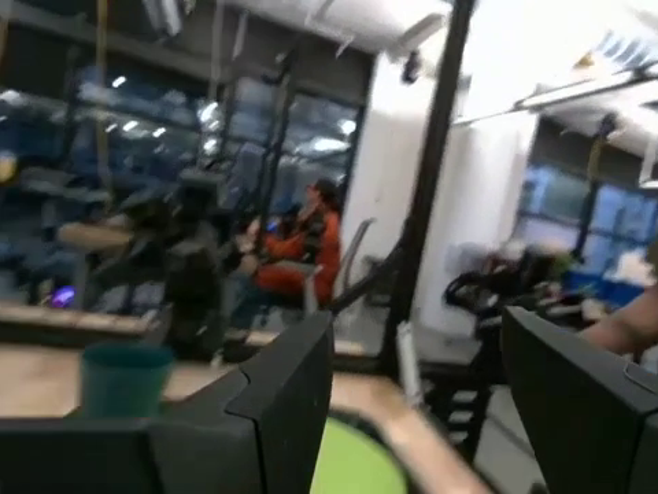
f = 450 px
Q: how far left-right is the cup relative to the hand
A: 9.4 inches to the left.
Q: How far forward of the tool tip is the cup, along the tool axis?
A: About 9.5 inches.
Q: Is it an upward or downward move in the gripper's image to point at the cup?
A: Down.
